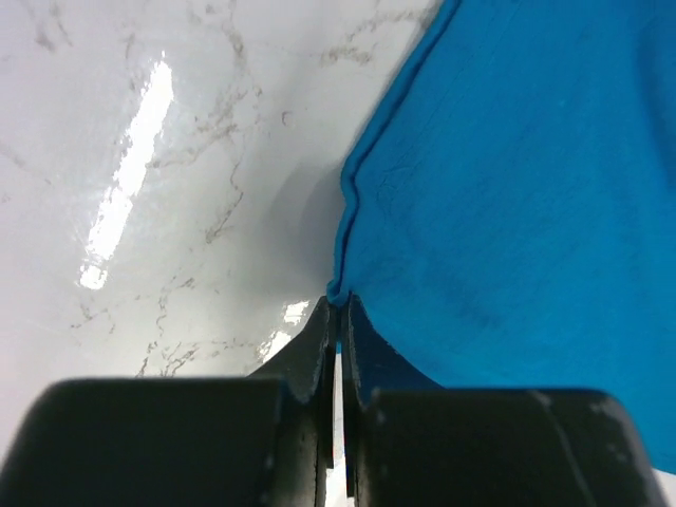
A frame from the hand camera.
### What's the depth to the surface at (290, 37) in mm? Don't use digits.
One hundred twenty-seven millimetres

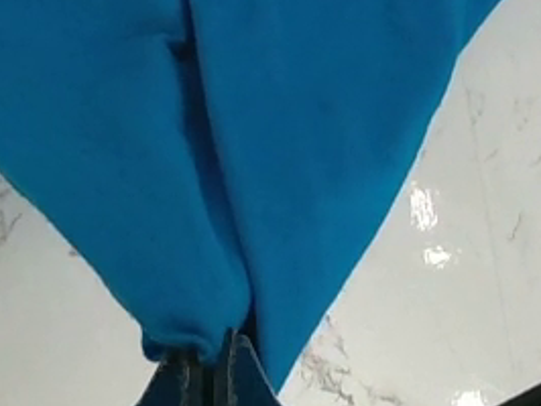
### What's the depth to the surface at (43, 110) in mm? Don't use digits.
Two hundred thirty-five millimetres

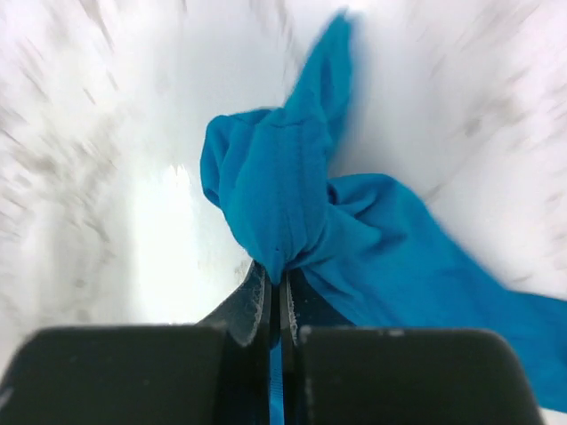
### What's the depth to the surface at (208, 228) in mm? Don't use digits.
Two hundred ninety-three millimetres

